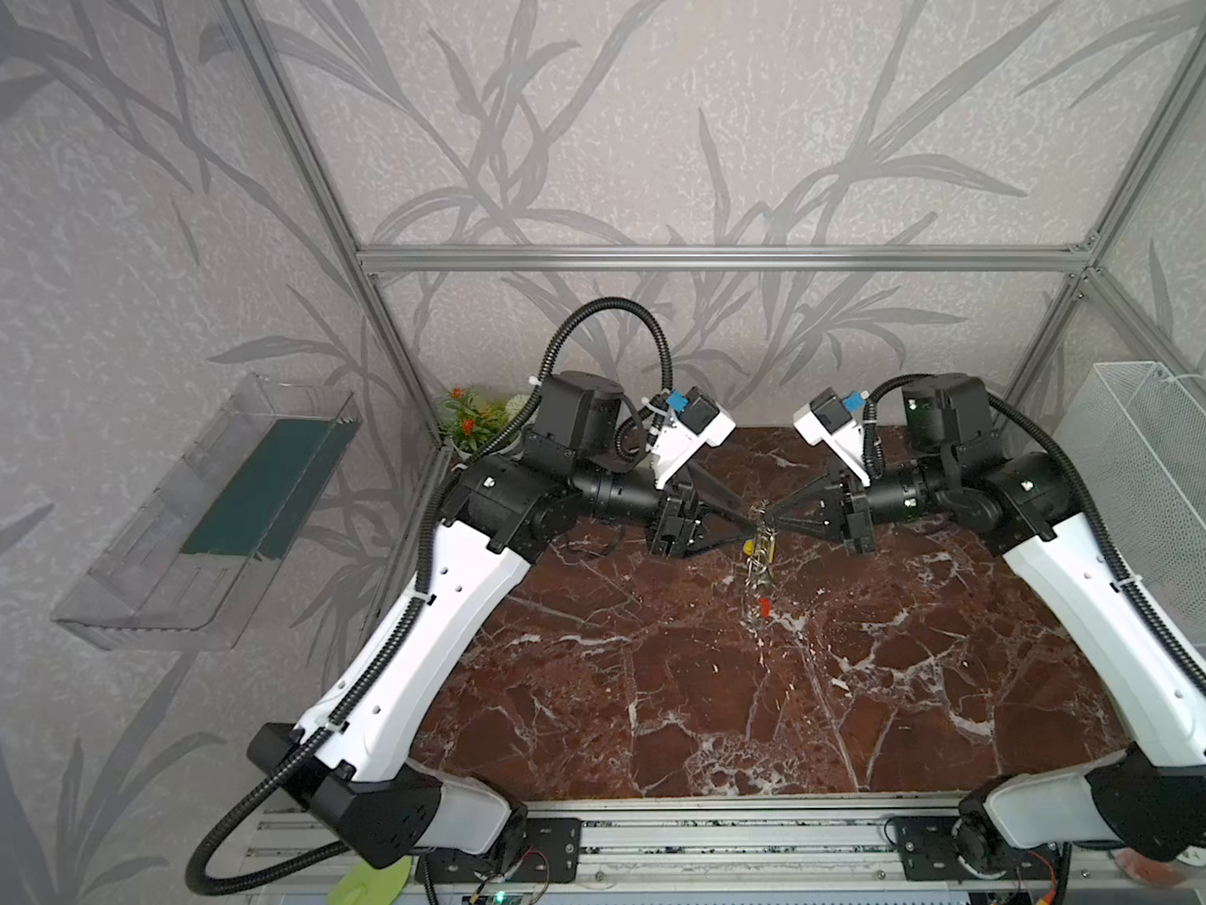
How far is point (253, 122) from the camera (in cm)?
76.3
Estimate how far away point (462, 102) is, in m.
0.805
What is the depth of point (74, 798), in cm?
54.7
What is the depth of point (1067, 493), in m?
0.467
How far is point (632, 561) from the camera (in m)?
1.029
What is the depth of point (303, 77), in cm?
77.5
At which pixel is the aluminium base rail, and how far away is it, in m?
(763, 861), 0.744 m
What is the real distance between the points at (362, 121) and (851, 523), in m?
0.854
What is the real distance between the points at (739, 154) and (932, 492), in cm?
60.4
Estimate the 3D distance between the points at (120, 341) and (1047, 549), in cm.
87.6
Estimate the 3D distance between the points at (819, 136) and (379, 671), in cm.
85.9
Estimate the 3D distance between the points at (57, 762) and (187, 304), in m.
0.475
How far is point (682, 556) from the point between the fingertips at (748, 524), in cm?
8.4
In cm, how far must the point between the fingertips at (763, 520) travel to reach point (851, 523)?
9.3
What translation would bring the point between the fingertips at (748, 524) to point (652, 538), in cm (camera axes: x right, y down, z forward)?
-9.1, 0.8, -6.1
